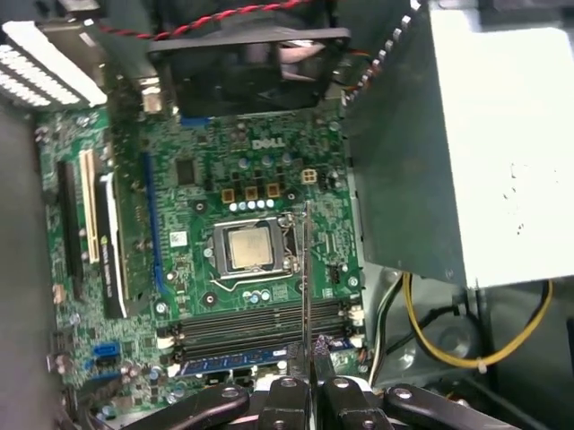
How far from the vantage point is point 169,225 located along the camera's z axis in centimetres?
28.7

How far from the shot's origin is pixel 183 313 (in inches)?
11.21

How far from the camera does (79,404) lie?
0.764 feet

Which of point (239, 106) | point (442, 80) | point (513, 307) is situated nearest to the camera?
point (442, 80)

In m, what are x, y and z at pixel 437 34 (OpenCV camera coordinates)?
(0.070, -0.086, 0.163)

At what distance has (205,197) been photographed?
0.291 metres

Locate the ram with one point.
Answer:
[305,260]

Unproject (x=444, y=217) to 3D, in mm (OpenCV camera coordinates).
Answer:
(78, -1, 173)

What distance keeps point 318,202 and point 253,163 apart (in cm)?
6.4

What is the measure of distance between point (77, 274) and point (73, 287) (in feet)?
0.035

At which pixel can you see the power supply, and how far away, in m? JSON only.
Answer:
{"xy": [484, 152], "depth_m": 0.163}

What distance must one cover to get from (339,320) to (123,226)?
0.590ft

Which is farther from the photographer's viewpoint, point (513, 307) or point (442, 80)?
point (513, 307)

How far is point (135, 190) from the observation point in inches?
9.70

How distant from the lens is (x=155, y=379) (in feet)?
0.916

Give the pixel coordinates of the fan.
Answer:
(241, 53)

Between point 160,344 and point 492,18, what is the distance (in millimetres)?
284

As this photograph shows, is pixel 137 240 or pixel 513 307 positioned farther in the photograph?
pixel 513 307

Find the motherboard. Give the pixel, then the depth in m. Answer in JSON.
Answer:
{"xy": [205, 179], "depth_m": 0.289}

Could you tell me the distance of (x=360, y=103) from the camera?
10.81 inches

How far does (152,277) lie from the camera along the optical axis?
0.865 ft
